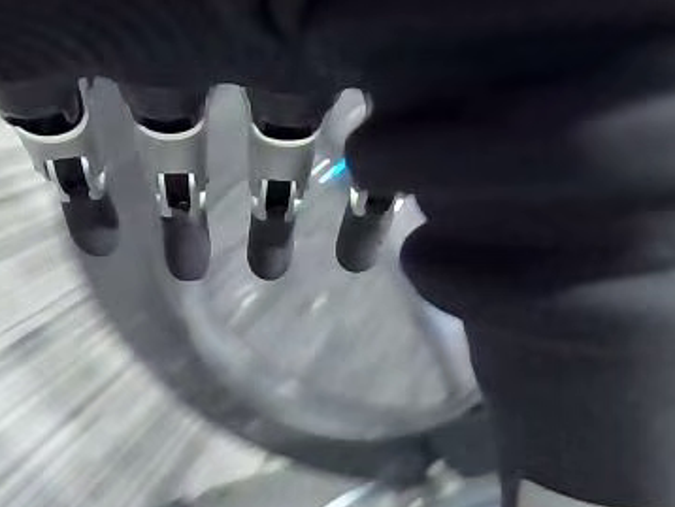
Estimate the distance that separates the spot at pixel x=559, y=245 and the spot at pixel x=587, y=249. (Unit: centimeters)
~0.3 cm.
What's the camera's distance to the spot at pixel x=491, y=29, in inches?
~2.3 in.
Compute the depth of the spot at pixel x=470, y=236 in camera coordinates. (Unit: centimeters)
~7.6 cm.
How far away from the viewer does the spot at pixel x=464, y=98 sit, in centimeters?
~6.6 cm.
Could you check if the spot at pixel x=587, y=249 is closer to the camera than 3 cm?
No.
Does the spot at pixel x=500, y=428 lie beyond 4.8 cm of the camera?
Yes.
